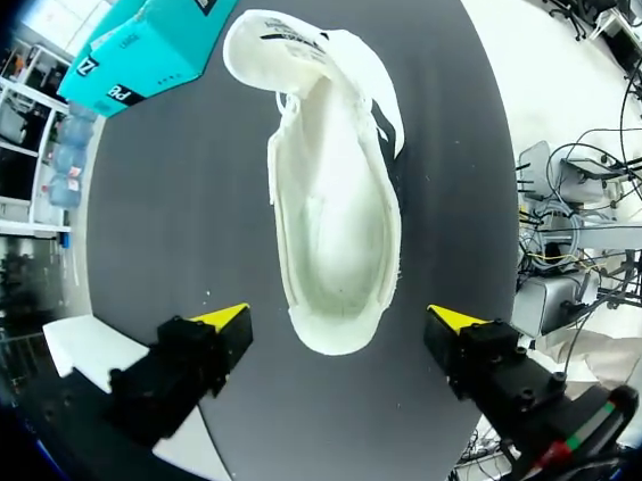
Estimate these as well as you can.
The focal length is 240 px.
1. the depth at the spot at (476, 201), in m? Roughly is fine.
Close to 0.21 m.
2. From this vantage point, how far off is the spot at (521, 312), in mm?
It's 681 mm away.
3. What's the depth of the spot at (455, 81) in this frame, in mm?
206 mm or so.
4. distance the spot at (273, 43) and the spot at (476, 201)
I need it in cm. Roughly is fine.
Estimated: 23 cm.
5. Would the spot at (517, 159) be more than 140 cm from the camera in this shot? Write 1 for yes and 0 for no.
0
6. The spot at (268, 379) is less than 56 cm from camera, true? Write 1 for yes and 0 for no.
1
